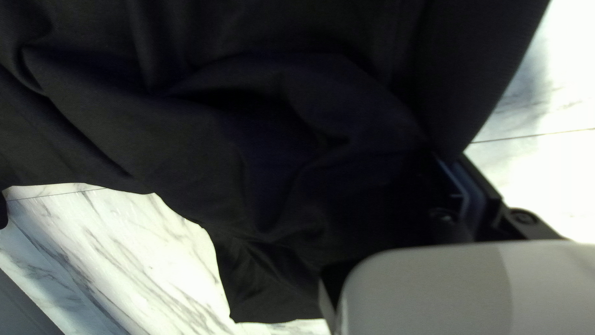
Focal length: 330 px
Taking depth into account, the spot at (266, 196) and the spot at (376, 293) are 4 in apart.
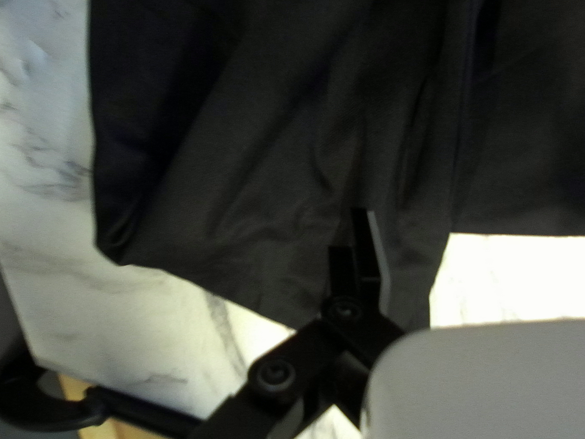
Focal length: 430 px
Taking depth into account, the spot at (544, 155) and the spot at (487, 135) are 1 in apart.
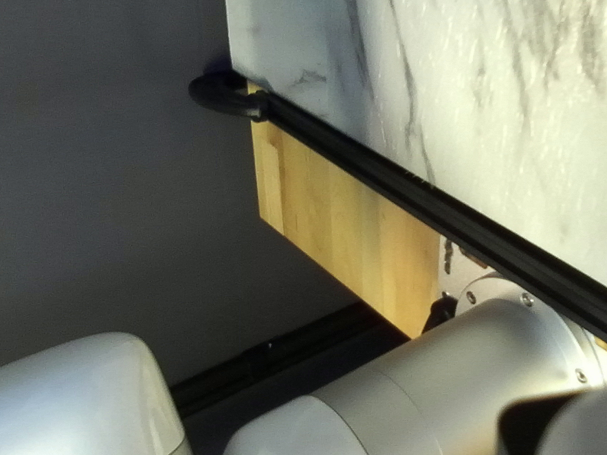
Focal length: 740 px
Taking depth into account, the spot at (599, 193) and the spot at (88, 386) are 10 in apart.
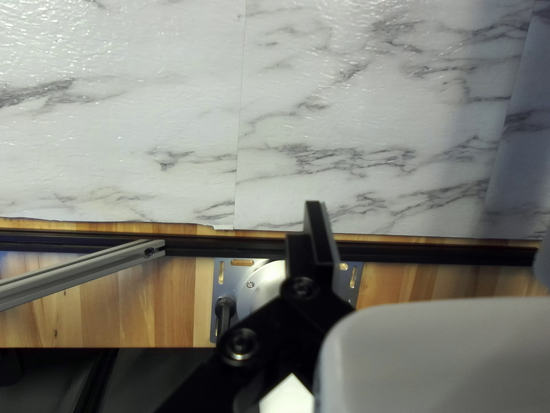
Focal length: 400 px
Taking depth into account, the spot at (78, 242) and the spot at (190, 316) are 6 in apart.
